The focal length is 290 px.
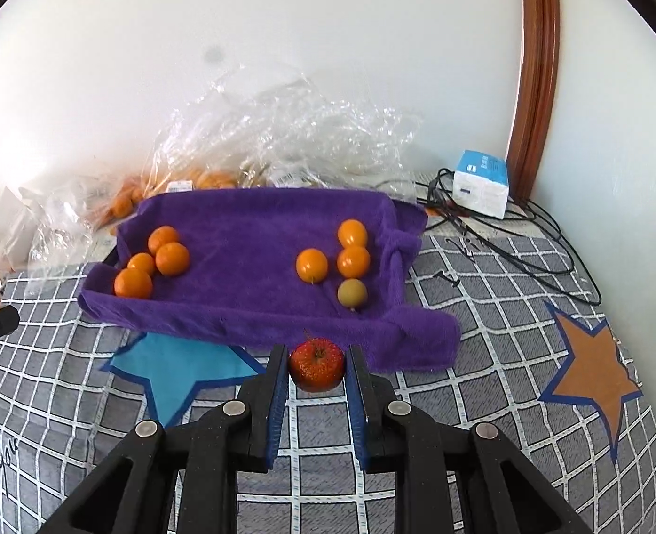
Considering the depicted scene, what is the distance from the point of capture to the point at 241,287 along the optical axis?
0.924ft

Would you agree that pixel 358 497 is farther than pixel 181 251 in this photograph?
No

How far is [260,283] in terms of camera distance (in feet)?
0.935

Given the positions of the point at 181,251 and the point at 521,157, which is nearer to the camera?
the point at 181,251

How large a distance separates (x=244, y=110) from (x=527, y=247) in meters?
0.470

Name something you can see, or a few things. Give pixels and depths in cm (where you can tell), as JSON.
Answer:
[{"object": "small greenish fruit", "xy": [352, 293], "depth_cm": 24.8}, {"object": "small red fruit", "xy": [317, 365], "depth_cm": 10.9}, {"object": "orange star", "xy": [593, 373]}, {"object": "purple towel", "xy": [245, 307]}, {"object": "blue star", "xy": [179, 373], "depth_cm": 21.3}]

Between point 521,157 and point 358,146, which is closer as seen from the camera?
point 358,146

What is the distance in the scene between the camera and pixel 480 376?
0.661 feet

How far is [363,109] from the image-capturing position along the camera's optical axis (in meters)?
0.366

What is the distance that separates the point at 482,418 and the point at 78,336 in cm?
39.9

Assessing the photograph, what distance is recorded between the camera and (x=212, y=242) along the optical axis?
1.101ft

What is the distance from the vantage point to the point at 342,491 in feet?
0.490

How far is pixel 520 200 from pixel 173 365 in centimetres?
62.1

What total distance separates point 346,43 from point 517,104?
355mm

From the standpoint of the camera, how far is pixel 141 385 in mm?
199

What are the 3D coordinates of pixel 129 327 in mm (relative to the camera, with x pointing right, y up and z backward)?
(-200, -59, -238)

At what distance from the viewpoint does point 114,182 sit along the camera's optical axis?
38.6cm

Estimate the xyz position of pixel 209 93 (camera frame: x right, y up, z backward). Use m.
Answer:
(-0.159, 0.239, -0.322)
